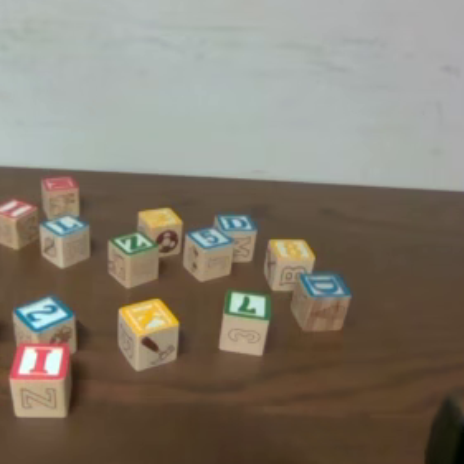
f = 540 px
1. Is the width of the cube located at (149,327) above 1.7 cm?
A: Yes B: No
A
2. What is the distance between the camera and the cube located at (149,327)?
A: 20.4 cm B: 32.9 cm
B
